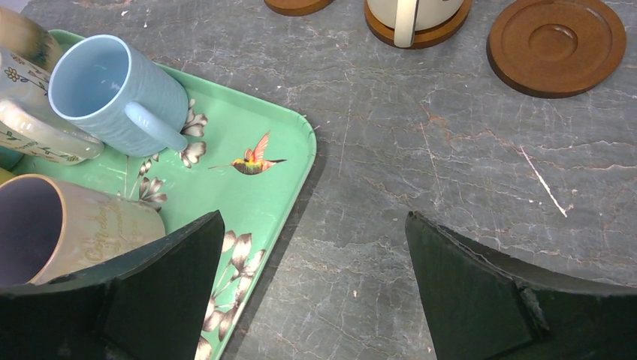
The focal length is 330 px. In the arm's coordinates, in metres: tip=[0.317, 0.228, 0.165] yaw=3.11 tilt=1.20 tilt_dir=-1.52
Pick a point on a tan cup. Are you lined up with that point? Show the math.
Tan cup: pixel (71, 225)
Where the gripper would land if it went straight down: (350, 249)
Error right in the picture ≈ -0.181 m
Error up in the picture ≈ 0.009 m
Picture right, in the arm's axes = (cos(yaw), sin(yaw)) = (cos(3.11), sin(3.11)) = (-1.000, 0.032)
Picture up, in the arm's axes = (-sin(yaw), cos(yaw)) = (-0.032, -1.000)
Move = error right × picture right + error up × picture up = -0.181 × (-1.000, 0.032) + 0.009 × (-0.032, -1.000) = (0.181, -0.015) m
Target = tip + move = (0.317, 0.228) + (0.181, -0.015) = (0.498, 0.213) m
Length of the move = √(0.181² + (-0.015)²) = 0.182 m
Lined up (within 0.02 m)? 0.182 ≥ 0.02, so no
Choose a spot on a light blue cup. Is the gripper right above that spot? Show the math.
Light blue cup: pixel (116, 105)
Where the gripper would land if it went straight down: (350, 249)
Error right in the picture ≈ -0.195 m
Error up in the picture ≈ 0.121 m
Picture right, in the arm's axes = (cos(yaw), sin(yaw)) = (cos(3.11), sin(3.11)) = (-1.000, 0.032)
Picture up, in the arm's axes = (-sin(yaw), cos(yaw)) = (-0.032, -1.000)
Move = error right × picture right + error up × picture up = -0.195 × (-1.000, 0.032) + 0.121 × (-0.032, -1.000) = (0.191, -0.127) m
Target = tip + move = (0.317, 0.228) + (0.191, -0.127) = (0.508, 0.101) m
Length of the move = √(0.191² + (-0.127)²) = 0.229 m
Lined up (within 0.02 m)? 0.229 ≥ 0.02, so no
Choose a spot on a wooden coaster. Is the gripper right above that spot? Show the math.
Wooden coaster: pixel (556, 44)
Where the gripper would land if it went straight down: (350, 249)
Error right in the picture ≈ 0.198 m
Error up in the picture ≈ 0.181 m
Picture right, in the arm's axes = (cos(yaw), sin(yaw)) = (cos(3.11), sin(3.11)) = (-1.000, 0.032)
Picture up, in the arm's axes = (-sin(yaw), cos(yaw)) = (-0.032, -1.000)
Move = error right × picture right + error up × picture up = 0.198 × (-1.000, 0.032) + 0.181 × (-0.032, -1.000) = (-0.204, -0.175) m
Target = tip + move = (0.317, 0.228) + (-0.204, -0.175) = (0.113, 0.053) m
Length of the move = √((-0.204)² + (-0.175)²) = 0.269 m
Lined up (within 0.02 m)? 0.269 ≥ 0.02, so no
